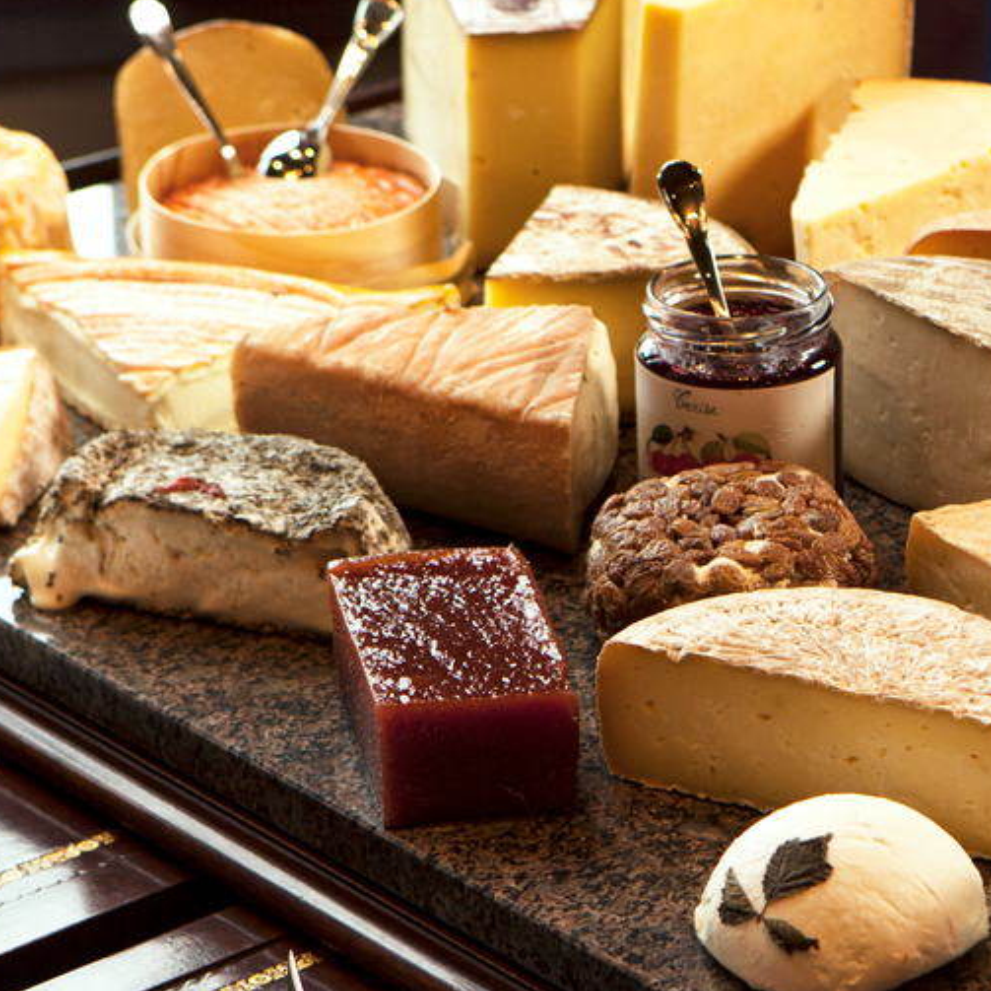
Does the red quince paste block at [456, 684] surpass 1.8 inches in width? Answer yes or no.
yes
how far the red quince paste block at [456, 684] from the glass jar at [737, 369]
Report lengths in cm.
20.3 centimeters or so.
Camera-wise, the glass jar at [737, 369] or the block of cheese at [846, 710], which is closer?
Should be the block of cheese.
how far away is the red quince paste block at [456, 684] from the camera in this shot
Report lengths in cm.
Somewhere near 80.2 centimeters.
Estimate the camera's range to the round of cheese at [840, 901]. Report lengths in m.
About 0.727 meters from the camera.
